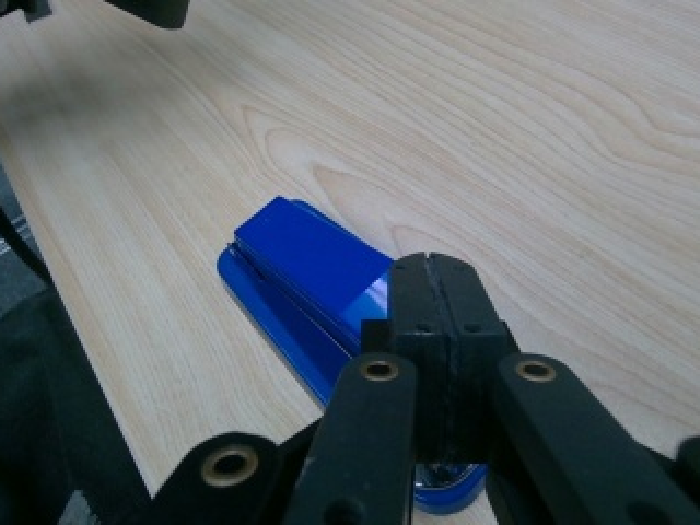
In the depth comparison of the spot at pixel column 495, row 346 and the spot at pixel column 316, row 38, the closer one is the spot at pixel column 495, row 346.
Relative to the camera, the spot at pixel column 119, row 141 sits at a depth of 28.5 cm.
Checking the spot at pixel column 79, row 180 against the spot at pixel column 434, row 211, the one with less depth is the spot at pixel column 434, row 211.
The spot at pixel column 661, row 123 lies at roughly 20.2 cm from the camera.
The distance separating the spot at pixel column 661, row 123 and the spot at pixel column 119, row 141 is roughly 28.5 cm.
